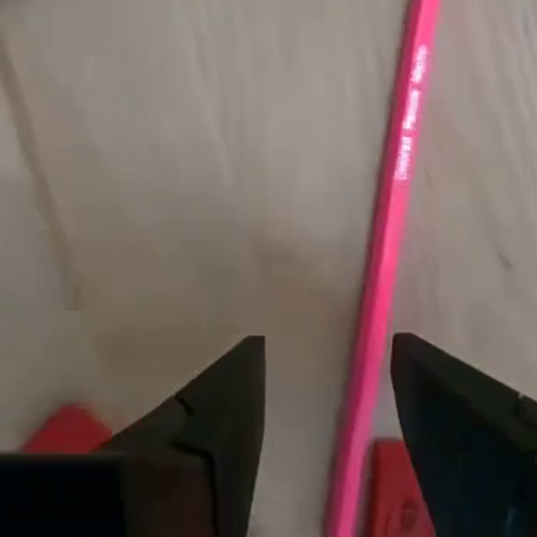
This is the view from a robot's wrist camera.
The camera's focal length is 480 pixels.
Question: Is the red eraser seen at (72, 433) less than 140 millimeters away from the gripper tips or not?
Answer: Yes.

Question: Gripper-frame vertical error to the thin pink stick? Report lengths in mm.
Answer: 4 millimeters up.

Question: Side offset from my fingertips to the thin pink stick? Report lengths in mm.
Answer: 17 millimeters to the right.

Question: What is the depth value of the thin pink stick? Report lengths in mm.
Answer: About 135 millimeters.

